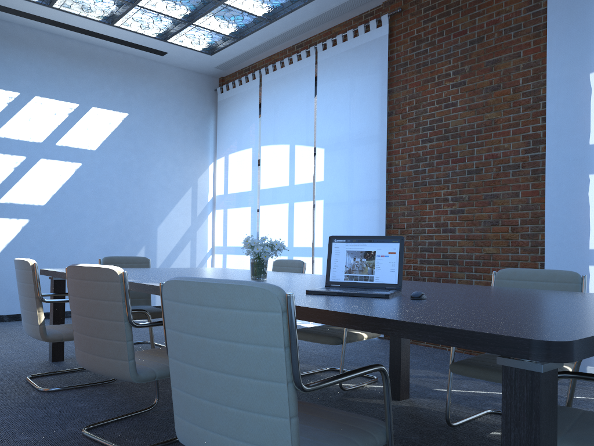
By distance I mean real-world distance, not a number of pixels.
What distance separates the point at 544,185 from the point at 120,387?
395 centimetres

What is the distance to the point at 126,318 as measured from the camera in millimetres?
2455

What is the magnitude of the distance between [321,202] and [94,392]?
397 centimetres

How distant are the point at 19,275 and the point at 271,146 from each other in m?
4.60

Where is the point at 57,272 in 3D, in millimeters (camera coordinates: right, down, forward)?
(-1922, 229, 4128)

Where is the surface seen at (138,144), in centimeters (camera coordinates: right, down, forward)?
(-247, -155, 803)

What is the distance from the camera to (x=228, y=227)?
8491mm

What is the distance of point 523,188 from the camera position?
15.7 feet

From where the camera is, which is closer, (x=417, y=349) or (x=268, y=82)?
(x=417, y=349)

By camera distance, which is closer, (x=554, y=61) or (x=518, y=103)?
(x=554, y=61)

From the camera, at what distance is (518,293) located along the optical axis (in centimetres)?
264

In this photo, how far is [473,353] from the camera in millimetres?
5136

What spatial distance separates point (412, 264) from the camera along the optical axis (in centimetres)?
573

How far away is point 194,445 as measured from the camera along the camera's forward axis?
161 centimetres

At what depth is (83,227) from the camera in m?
7.49

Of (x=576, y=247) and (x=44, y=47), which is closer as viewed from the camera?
(x=576, y=247)

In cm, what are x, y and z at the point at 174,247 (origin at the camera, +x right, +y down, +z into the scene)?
(-201, 6, 843)

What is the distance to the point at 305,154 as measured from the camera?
7.05m

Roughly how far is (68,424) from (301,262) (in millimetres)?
2609

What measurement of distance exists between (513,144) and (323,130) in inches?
103

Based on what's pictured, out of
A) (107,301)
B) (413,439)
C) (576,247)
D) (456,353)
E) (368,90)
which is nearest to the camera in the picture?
(107,301)

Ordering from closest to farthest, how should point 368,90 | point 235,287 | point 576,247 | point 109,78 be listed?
point 235,287, point 576,247, point 368,90, point 109,78

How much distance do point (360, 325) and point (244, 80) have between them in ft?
23.8
